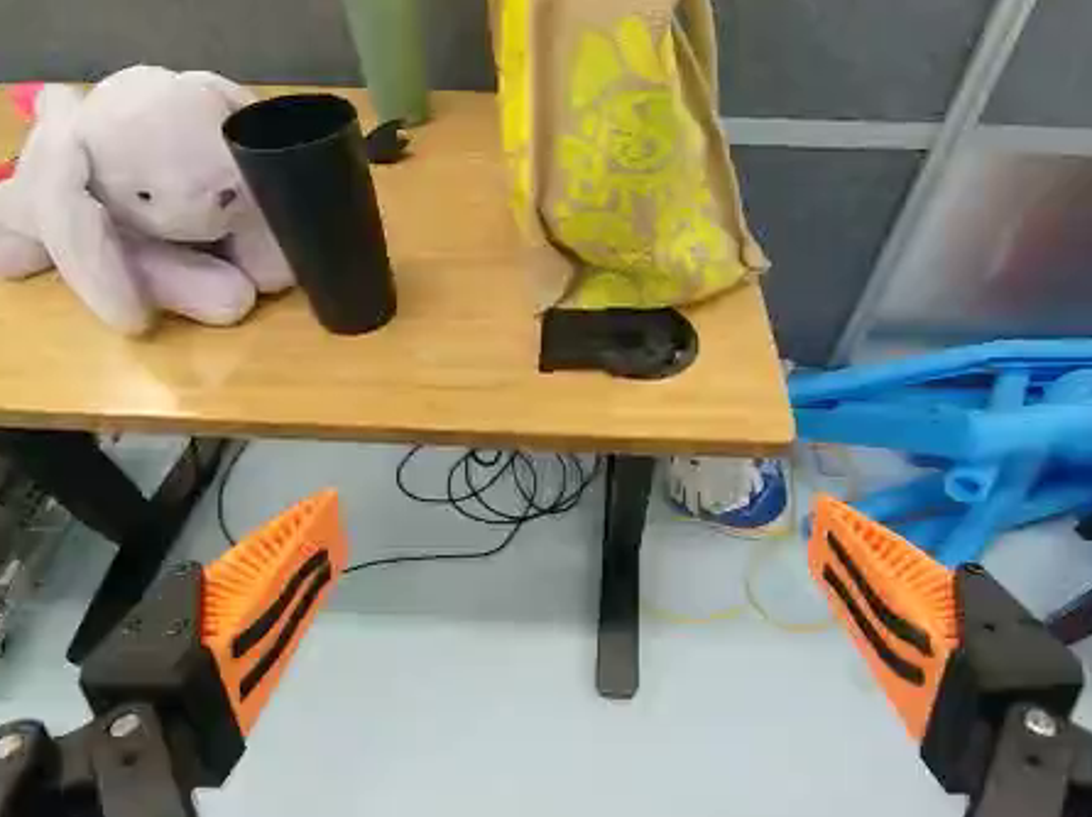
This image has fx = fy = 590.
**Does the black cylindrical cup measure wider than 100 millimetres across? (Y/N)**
N

